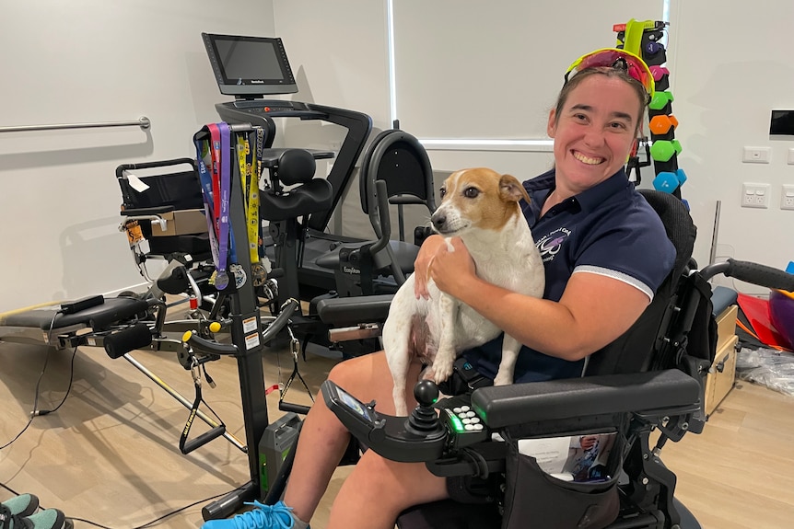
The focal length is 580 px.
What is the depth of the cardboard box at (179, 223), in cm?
281.4
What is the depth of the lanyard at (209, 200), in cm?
162.8
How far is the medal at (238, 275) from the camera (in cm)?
168.3
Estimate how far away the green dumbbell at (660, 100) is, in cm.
267.0
